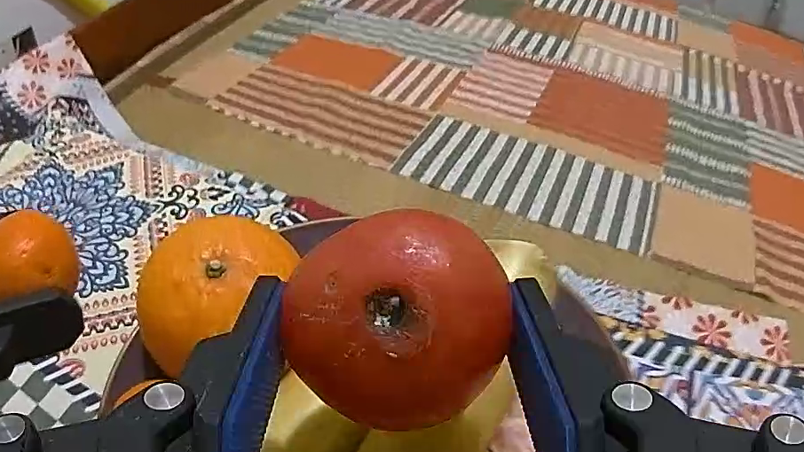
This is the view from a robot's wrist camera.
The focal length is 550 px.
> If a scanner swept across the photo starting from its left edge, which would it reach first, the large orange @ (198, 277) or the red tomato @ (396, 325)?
the large orange
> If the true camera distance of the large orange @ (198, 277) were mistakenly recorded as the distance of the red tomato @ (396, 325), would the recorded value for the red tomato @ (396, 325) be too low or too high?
too high
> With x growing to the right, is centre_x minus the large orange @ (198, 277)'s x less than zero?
no
